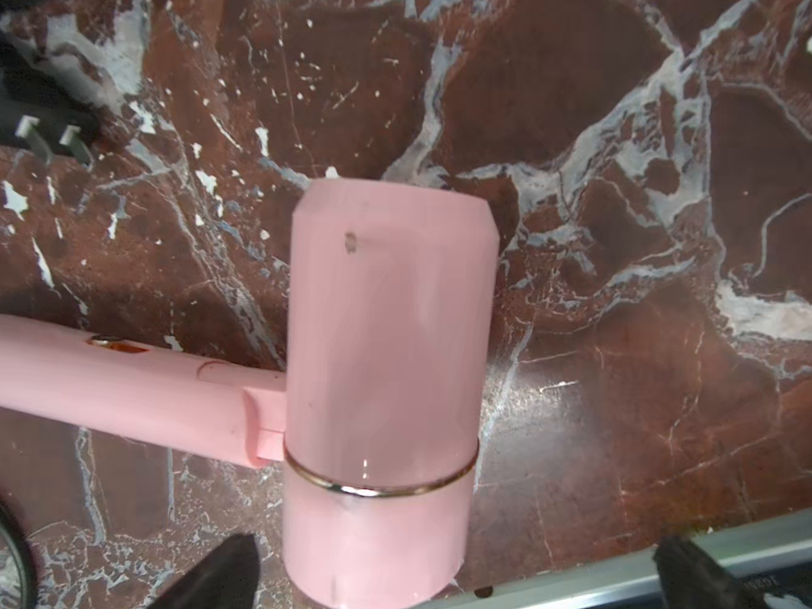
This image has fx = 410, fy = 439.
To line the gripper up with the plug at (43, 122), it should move 14.8cm to the left and 8.2cm up.
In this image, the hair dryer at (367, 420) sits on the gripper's left.
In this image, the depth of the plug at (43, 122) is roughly 14.6cm.
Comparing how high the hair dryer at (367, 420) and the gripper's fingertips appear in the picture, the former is higher.
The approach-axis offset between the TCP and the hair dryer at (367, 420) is 2.9cm.
